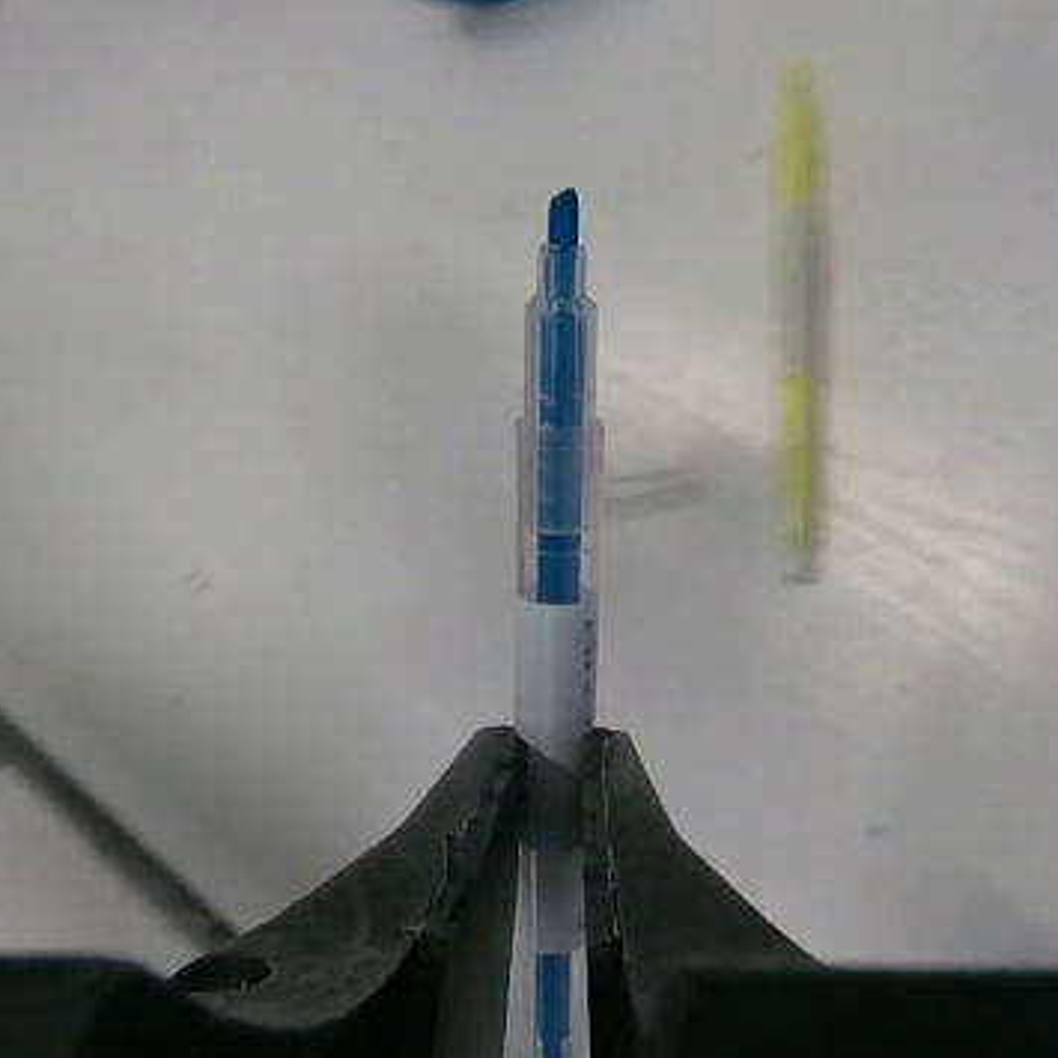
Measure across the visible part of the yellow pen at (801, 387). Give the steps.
Real size ≈ 14.5 cm
Edge pixels: (801, 64), (801, 579)
Apparent size = 579 - 64 = 515 px
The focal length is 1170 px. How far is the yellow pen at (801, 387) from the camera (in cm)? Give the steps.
Depth = focal length * real size / apparent size = 1170 * 14.5 / 515 = 32.9 cm
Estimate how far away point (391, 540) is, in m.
0.361
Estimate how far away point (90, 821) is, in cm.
39.7
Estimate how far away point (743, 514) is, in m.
0.315
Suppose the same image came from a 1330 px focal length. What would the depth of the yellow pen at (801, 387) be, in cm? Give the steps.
Depth = focal length * real size / apparent size = 1330 * 14.5 / 515 = 37.4 cm
